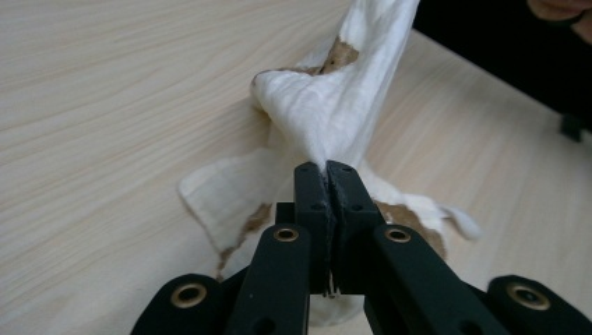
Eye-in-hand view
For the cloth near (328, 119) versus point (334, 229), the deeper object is the cloth near (328, 119).
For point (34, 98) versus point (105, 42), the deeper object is point (105, 42).
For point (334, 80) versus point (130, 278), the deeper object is point (334, 80).
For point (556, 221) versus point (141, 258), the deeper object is point (556, 221).
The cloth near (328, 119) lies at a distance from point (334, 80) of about 3.2 cm.
